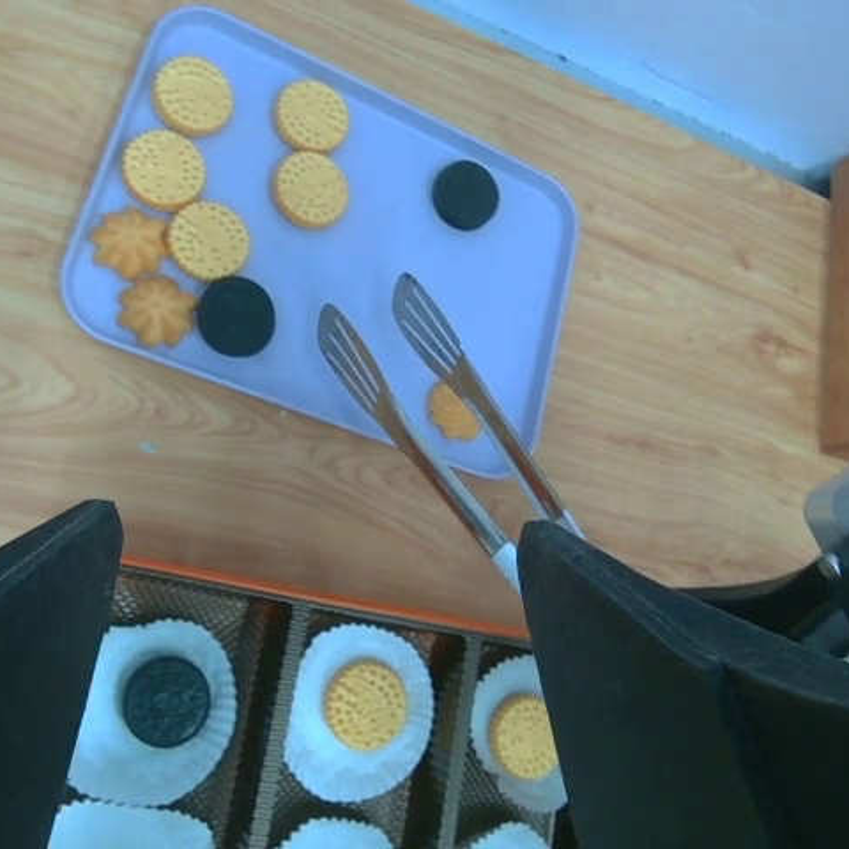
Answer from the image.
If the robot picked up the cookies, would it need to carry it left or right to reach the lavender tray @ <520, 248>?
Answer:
right
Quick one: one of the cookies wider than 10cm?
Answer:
no
